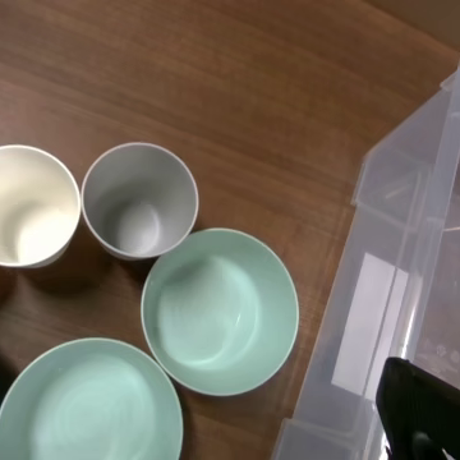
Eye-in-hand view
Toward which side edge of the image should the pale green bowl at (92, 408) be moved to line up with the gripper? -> right
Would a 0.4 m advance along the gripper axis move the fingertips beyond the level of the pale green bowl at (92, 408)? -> yes
